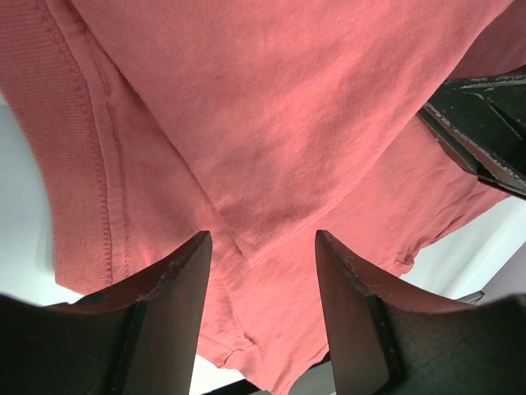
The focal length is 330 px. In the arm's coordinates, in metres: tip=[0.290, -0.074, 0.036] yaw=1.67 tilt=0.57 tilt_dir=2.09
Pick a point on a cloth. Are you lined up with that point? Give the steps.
Cloth: at (252, 123)
Where the gripper would land: (235, 204)
Error right in the image ≈ 0.009 m
Error up in the image ≈ 0.043 m
Image right, in the arm's axes = (cos(yaw), sin(yaw)) = (cos(1.67), sin(1.67)) = (-0.099, 0.995)
Image up, in the arm's axes = (-sin(yaw), cos(yaw)) = (-0.995, -0.099)
Move = error right × image right + error up × image up = 0.009 × (-0.099, 0.995) + 0.043 × (-0.995, -0.099) = (-0.044, 0.005) m
Target = tip + move = (0.290, -0.074) + (-0.044, 0.005) = (0.246, -0.069) m
Length of the move = √((-0.044)² + 0.005²) = 0.044 m
Lined up (within 0.02 m)? 0.044 ≥ 0.02, so no
